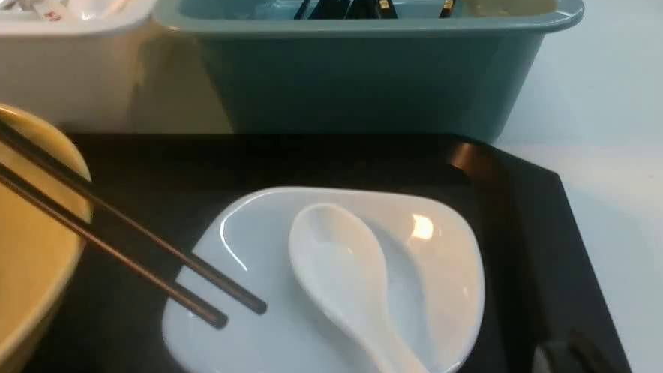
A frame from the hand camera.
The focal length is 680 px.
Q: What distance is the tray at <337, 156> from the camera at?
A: about 41.3 cm
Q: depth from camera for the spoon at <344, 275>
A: about 28.9 cm
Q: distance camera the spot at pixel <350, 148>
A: about 41.3 cm
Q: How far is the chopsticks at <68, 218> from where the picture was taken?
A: about 24.5 cm
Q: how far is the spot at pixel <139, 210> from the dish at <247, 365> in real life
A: about 14.8 cm
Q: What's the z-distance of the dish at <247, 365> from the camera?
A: about 27.1 cm
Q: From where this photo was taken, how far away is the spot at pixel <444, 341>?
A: about 25.5 cm
